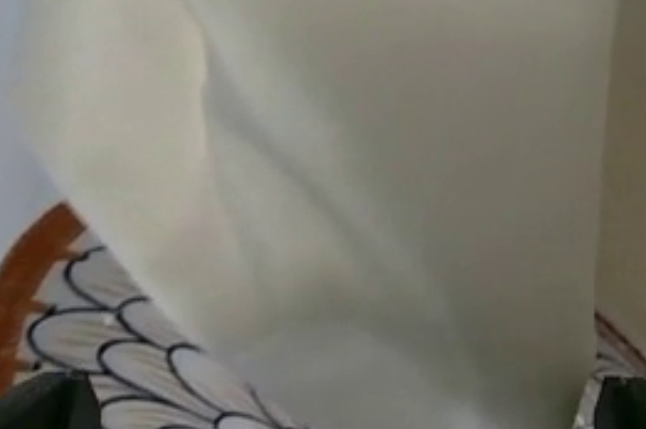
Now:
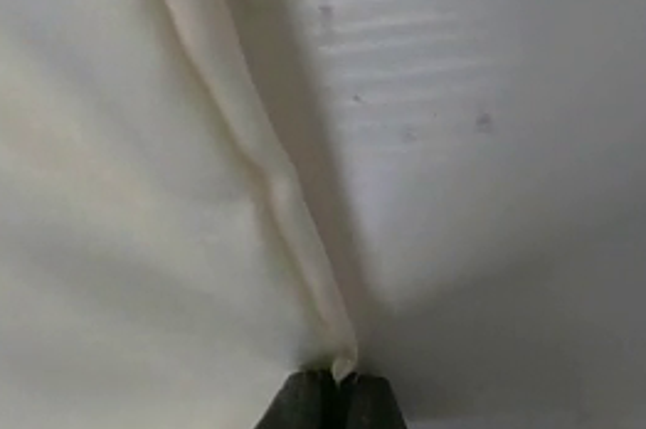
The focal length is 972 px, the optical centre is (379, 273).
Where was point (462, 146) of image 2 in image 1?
out of view
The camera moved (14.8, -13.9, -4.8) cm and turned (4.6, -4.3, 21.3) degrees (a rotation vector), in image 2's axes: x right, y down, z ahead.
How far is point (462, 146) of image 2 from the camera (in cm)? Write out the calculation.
Same point in image 1: out of view, so can't triangulate
Depth by eye ≈ 12.0 cm
